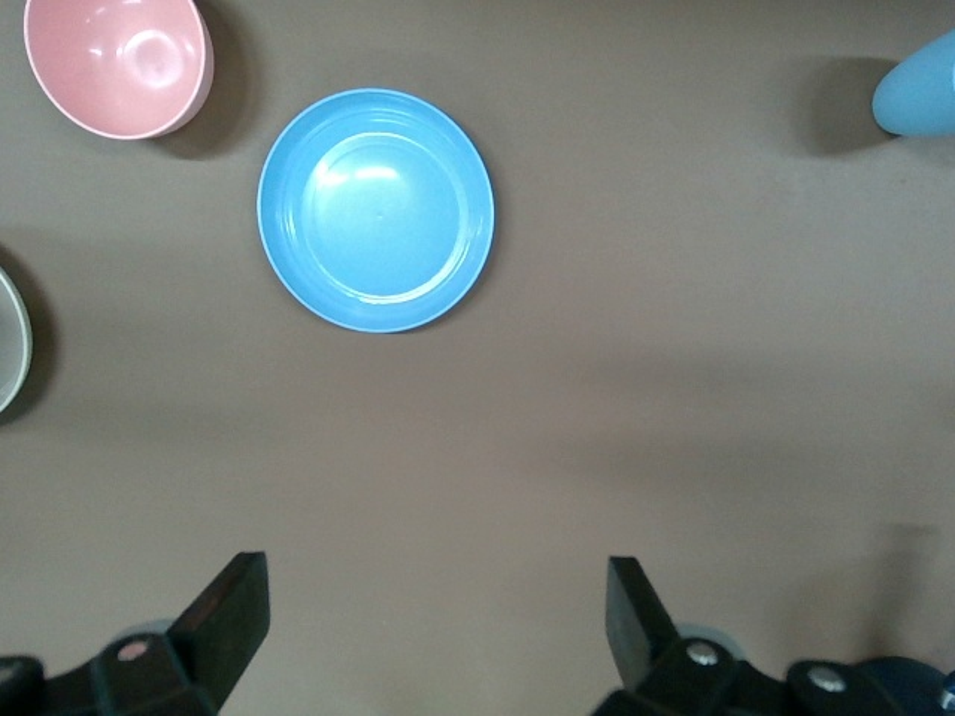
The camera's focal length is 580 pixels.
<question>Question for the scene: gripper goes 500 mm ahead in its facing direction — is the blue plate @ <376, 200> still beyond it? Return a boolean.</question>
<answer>False</answer>
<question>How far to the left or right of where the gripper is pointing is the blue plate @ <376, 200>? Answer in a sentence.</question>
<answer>The lateral shift required before the jaws line up with the blue plate @ <376, 200> is 76 mm left.</answer>
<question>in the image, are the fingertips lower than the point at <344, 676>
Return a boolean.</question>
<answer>False.</answer>
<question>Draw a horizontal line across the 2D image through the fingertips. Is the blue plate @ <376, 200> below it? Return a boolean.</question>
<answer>False.</answer>
